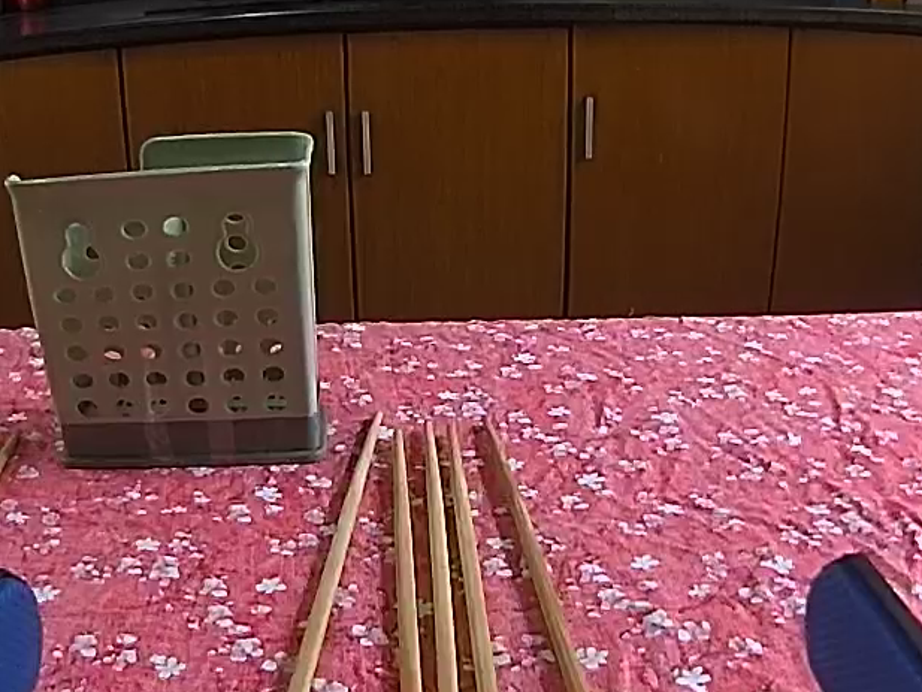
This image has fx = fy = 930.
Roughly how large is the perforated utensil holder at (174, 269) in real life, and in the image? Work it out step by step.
True span ≈ 15.4 cm
Edges: (158, 138), (174, 462)
Apparent span = √((174 - 158)² + (462 - 138)²) = 324 px
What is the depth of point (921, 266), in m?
1.72
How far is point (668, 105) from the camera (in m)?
1.56
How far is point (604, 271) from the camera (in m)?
1.67
